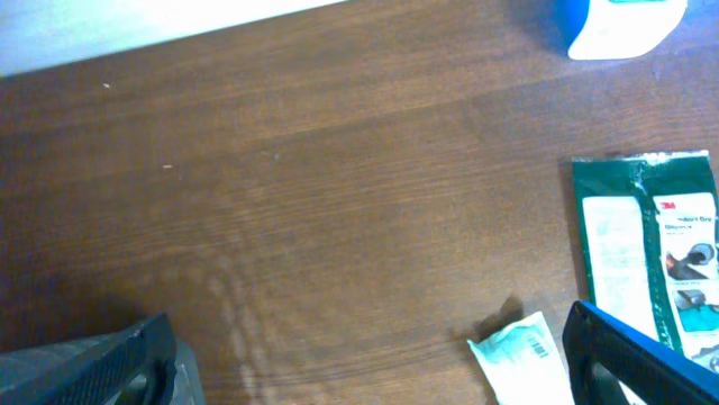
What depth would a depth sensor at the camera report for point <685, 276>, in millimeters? 355
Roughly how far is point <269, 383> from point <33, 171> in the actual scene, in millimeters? 370
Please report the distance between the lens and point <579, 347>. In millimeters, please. 83
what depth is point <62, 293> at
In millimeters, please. 403
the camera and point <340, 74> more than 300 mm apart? Yep.
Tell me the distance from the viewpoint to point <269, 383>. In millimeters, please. 379
